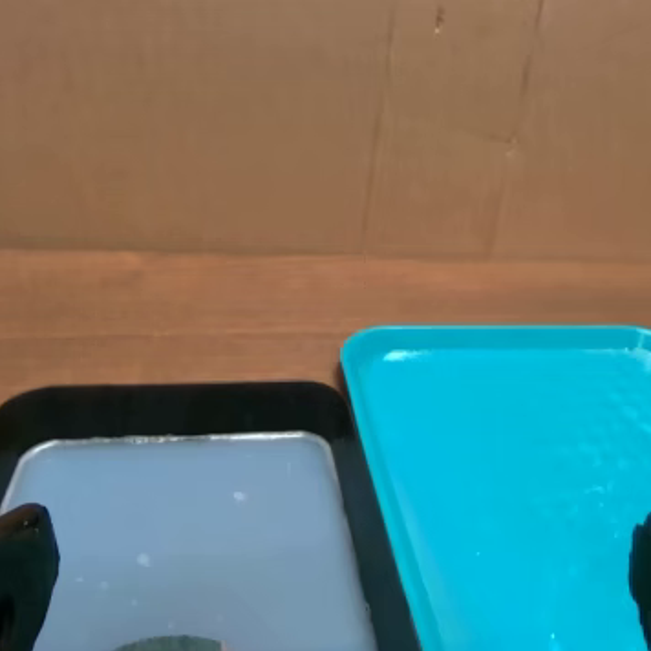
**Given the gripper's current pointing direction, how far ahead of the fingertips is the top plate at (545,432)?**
That'd be 9.9 inches.

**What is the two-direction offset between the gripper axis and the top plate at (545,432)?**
Move the gripper 5.2 inches right and 6.4 inches down.

